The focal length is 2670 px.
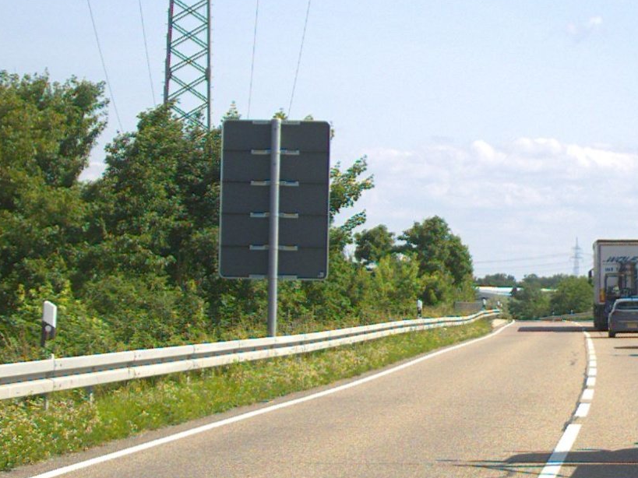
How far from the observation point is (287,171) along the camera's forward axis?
5556cm

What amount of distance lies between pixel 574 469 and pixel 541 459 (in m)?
1.26

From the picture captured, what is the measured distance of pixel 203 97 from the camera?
212 ft

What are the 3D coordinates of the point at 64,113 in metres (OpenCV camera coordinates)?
(-5.22, -2.56, 55.11)

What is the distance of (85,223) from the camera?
61.4 metres

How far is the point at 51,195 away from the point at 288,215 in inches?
194

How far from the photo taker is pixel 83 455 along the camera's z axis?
23.1m

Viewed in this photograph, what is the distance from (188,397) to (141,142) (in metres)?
37.3

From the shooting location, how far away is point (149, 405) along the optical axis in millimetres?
27185

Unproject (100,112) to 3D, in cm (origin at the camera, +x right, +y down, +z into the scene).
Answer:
(-503, -290, 6202)

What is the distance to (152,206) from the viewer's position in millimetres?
64139

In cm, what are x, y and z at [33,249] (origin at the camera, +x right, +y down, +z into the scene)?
(-649, 24, 6100)

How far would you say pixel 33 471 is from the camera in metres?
21.0

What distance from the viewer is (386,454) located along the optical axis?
23.9 m

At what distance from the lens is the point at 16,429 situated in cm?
2165
